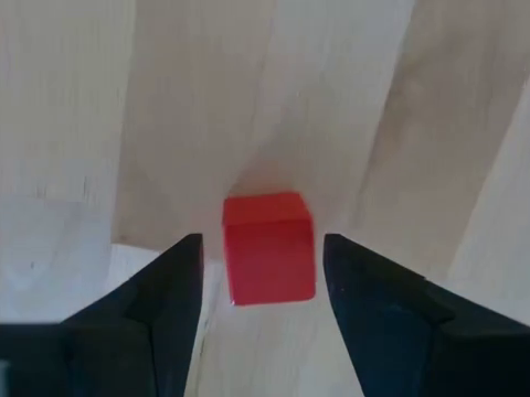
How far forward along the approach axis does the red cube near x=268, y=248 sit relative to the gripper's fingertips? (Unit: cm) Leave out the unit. 0.8
